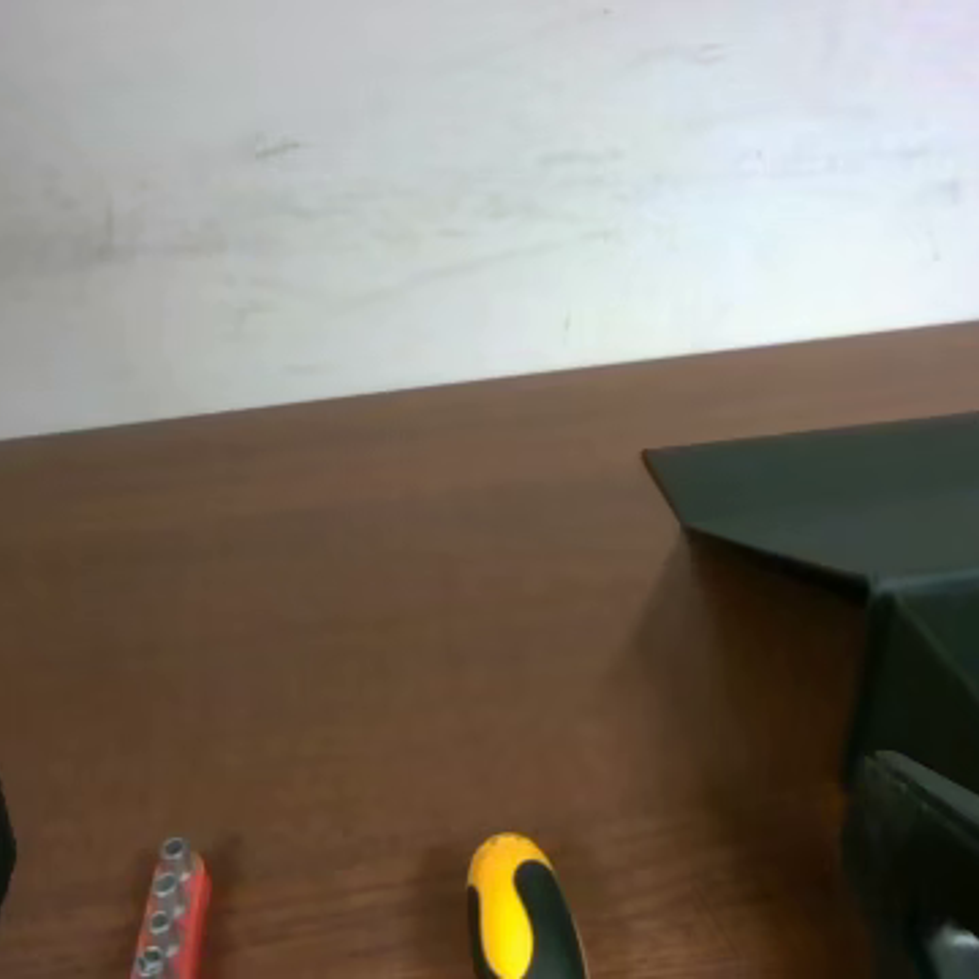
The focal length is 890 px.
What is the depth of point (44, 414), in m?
0.630
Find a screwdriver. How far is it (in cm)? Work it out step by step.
Pixel: (518, 909)
Endpoints: (469, 905), (567, 905)
Apparent size = 567 - 469 = 98 px
Actual size ~ 2.7 cm
Distance from the camera = focal length * actual size / apparent size = 890 * 2.7 / 98 = 24.5 cm
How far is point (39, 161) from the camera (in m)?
0.547
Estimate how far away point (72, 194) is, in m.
0.558
